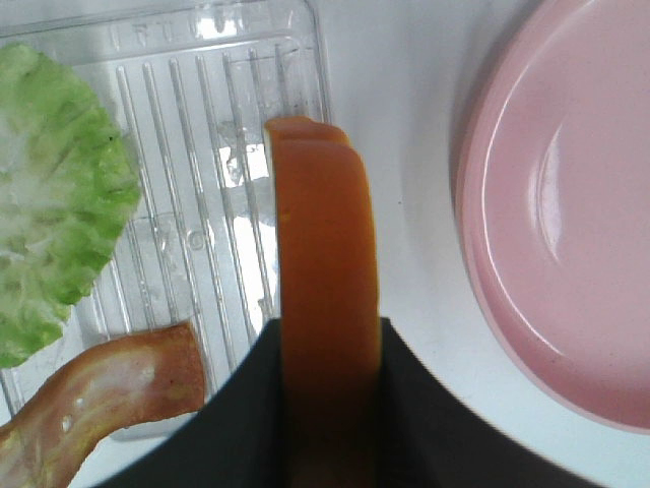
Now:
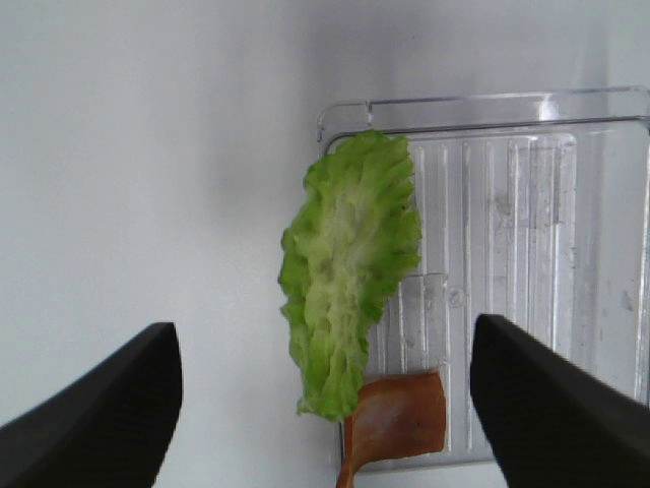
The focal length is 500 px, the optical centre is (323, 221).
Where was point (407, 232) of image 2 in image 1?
[116, 166]
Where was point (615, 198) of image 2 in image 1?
[359, 109]
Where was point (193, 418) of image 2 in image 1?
out of view
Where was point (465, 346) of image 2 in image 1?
[216, 291]
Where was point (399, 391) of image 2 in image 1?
[145, 347]
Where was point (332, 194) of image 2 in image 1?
out of view
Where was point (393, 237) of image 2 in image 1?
[98, 173]
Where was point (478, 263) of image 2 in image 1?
[214, 197]
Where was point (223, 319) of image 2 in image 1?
out of view
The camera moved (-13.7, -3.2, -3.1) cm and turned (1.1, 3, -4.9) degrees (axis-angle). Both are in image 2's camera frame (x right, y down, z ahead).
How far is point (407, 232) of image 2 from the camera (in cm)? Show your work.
In image 1: (116, 166)
Lens distortion: small
Corrected for the turn = (116, 166) rotated by (-1.1, -3, 4.9) degrees = (90, 156)
Shift in x = 90 - 407 = -317 px
Pixels from centre = 90 - 323 = -233 px
Depth = (focal length * move right - pixels from centre * move ahead) / shift = (500 * (-13.7) - (-233) * (-3.1)) / (-317) = (-6850 - 722.3) / (-317) = -7572.3 / (-317) = 23.9 cm
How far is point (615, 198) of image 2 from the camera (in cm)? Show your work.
In image 1: (359, 109)
Lens distortion: small
Corrected for the turn = (359, 109) rotated by (-1.1, -3, 4.9) degrees = (342, 122)
Shift in x = 342 - 615 = -273 px
Pixels from centre = 342 - 323 = 19 px
Depth = (focal length * move right - pixels from centre * move ahead) / shift = (500 * (-13.7) - 19 * (-3.1)) / (-273) = (-6850 - (-58.9)) / (-273) = -6791.1 / (-273) = 24.9 cm
